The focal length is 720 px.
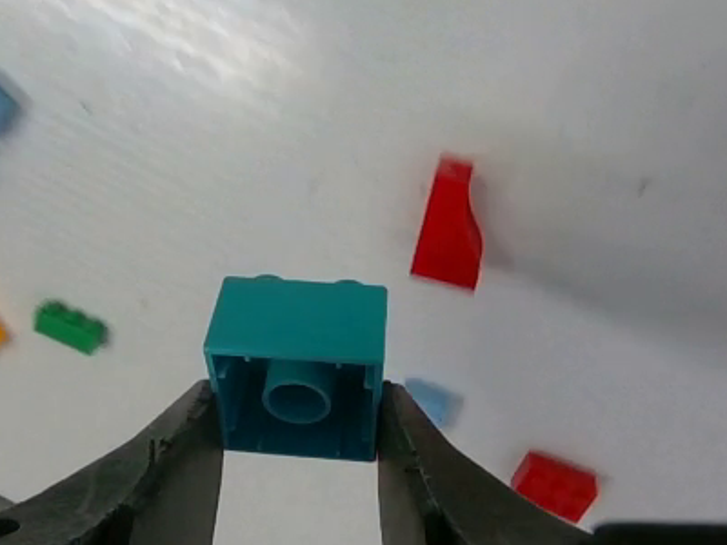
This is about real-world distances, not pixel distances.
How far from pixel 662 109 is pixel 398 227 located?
0.08 meters

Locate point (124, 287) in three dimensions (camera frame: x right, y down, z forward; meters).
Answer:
(-0.084, 0.005, 0.246)

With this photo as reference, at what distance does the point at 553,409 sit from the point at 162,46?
0.16m

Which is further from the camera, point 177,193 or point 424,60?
point 177,193

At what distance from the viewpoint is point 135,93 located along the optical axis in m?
0.21

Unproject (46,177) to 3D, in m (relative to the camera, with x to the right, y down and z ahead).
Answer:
(-0.105, -0.032, 0.233)

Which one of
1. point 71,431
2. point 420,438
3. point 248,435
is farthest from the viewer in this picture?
point 71,431

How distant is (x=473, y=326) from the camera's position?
0.23 meters

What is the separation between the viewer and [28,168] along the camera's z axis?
23.3 centimetres

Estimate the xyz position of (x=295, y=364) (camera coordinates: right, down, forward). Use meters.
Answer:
(-0.013, 0.017, 0.130)

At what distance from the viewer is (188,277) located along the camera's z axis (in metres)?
0.24

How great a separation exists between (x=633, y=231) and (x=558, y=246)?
20 mm

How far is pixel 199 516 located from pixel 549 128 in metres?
0.14

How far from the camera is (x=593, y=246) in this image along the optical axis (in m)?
0.21

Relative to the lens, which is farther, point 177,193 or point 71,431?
point 71,431

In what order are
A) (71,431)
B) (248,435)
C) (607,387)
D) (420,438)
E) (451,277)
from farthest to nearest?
(71,431)
(607,387)
(451,277)
(248,435)
(420,438)

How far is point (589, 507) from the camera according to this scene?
0.24 meters

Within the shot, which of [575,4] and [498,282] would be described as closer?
[575,4]

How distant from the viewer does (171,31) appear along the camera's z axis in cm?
20.3

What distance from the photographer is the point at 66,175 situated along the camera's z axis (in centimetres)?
23.1

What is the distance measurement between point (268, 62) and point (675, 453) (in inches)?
6.88

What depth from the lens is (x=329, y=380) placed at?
133 millimetres

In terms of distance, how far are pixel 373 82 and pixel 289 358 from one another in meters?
0.10
